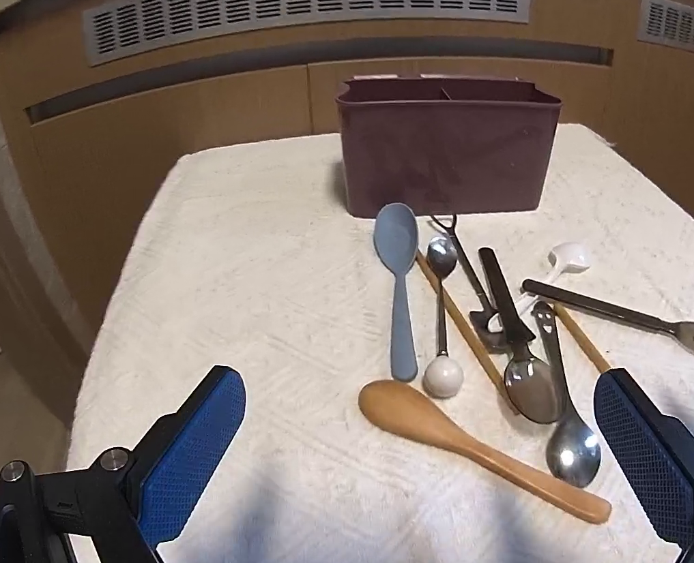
Question: Judging by depth only, is the black-handled spoon near <629, 320> nearer to the viewer than the maroon utensil holder near <448, 145>? (Y/N)
Answer: Y

Question: The wooden spoon near <472, 446> nearer to the lens than the blue-grey spoon near <398, 281>? (Y/N)
Answer: Y

Question: The maroon utensil holder near <448, 145> to the black-handled spoon near <629, 320>, how far? Report lengths in centimetres.
Answer: Looks like 19.3cm.

Question: Estimate how far from the lens the white cloth near <254, 276> is. Report lengths in centimetres.
Answer: That's 31.4cm.

Question: Compared with the spot at pixel <344, 539>, is the spot at pixel <642, 133> farther from the camera? (Y/N)
Answer: Y

Question: For the log: distance between the wooden spoon near <472, 446> and the blue-grey spoon near <398, 281>? Report lengths in centimetres.
Answer: roughly 13.5cm

Question: Q: distance between the white cloth near <254, 276> and the spot at pixel <344, 539>? Report lengths in centimetres.
Answer: Around 20.1cm, point to point.

